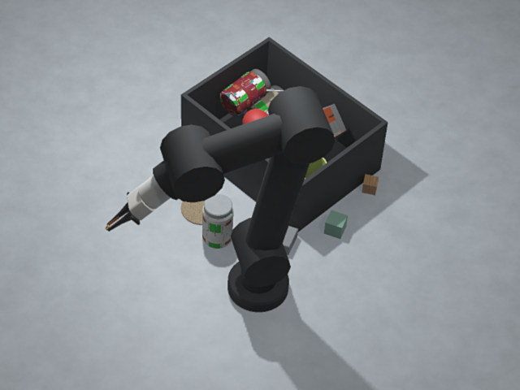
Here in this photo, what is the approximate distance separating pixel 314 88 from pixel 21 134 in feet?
2.417

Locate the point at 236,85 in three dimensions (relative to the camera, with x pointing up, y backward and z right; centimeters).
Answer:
(26.7, -333.9, -5.8)

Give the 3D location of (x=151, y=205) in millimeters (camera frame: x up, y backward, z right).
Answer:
(-21, -2760, -219)

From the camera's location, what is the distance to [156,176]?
273.5 cm

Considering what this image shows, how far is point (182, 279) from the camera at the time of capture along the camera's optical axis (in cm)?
313.5

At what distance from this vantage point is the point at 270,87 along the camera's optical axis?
3.451 metres

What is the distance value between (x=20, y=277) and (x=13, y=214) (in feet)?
0.625

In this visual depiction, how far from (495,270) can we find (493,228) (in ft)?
0.418

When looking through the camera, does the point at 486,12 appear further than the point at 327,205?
Yes

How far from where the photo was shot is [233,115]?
11.394ft

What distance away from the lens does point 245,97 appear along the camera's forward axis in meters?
3.330

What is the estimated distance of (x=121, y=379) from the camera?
9.685 feet

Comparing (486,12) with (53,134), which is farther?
(486,12)

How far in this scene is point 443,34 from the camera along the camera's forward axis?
12.159ft

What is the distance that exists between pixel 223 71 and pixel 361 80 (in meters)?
0.425

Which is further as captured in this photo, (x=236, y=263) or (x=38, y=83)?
(x=38, y=83)

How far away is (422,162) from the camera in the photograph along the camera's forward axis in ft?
11.153
